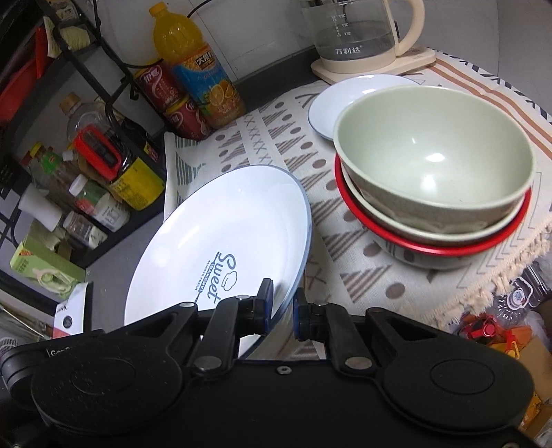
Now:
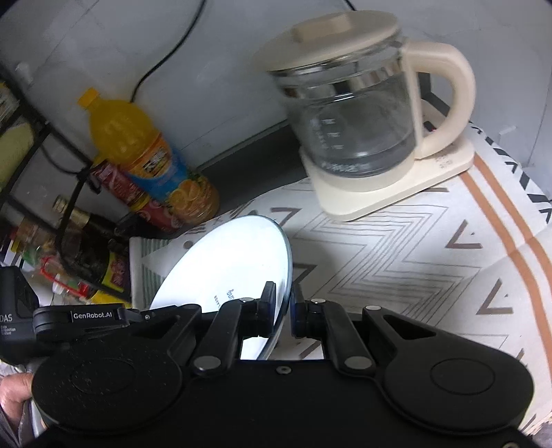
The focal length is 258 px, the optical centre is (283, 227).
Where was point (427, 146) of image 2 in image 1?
[402, 46]
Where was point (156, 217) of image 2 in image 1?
[187, 123]
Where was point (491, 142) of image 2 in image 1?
[446, 54]
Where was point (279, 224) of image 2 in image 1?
[305, 103]
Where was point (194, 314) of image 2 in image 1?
on the gripper
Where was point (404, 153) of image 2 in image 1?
[388, 45]
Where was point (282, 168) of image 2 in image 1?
[298, 79]
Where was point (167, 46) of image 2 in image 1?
out of view
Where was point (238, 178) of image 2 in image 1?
[261, 91]
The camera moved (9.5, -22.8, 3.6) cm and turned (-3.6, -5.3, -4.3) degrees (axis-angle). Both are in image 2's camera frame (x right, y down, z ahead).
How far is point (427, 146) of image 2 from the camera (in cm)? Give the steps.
In image 1: (402, 46)
Lens distortion: too large to triangulate
Depth by eye ≈ 25.4 cm
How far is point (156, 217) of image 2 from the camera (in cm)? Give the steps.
In image 1: (187, 123)
Lens distortion: too large to triangulate
Depth by eye ≈ 40.8 cm
